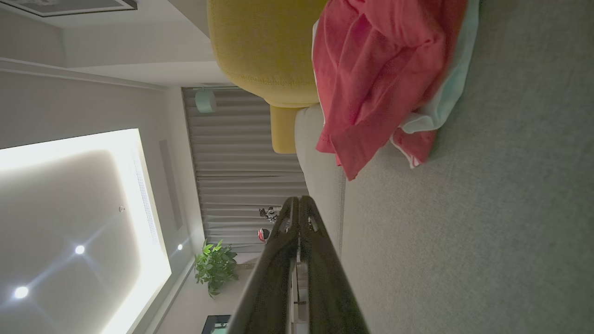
(1) Checking: how far is the garment at (376, 79) from my camera right now?
[a] 0.243 metres
[b] 0.151 metres
[c] 0.630 metres
[d] 0.391 metres
Solution: [b]
(2) the camera and the spot at (281, 73) more than 1.2 metres apart?
[a] No
[b] Yes
Solution: [a]
(3) Is the gap between the camera and the spot at (54, 72) smaller than 1 metre?
[a] Yes
[b] No
Solution: [b]
(4) distance camera the spot at (186, 279)
[a] 20.662 metres
[b] 6.617 metres
[c] 3.745 metres
[d] 11.693 metres
Solution: [c]
(5) Compare the depth of the spot at (460, 116) and the spot at (410, 14); which is closer to the camera?
[a] the spot at (460, 116)
[b] the spot at (410, 14)
Solution: [b]
(6) distance from camera to the spot at (452, 32)?
[a] 0.063 metres
[b] 0.119 metres
[c] 0.226 metres
Solution: [b]
(7) So how far away from us is the spot at (358, 55) in this picture?
[a] 0.255 metres
[b] 0.157 metres
Solution: [b]
(8) how far away is the spot at (410, 14) from the garment at (376, 79)
[a] 0.020 metres
[b] 0.154 metres
[c] 0.078 metres
[d] 0.039 metres
Solution: [d]
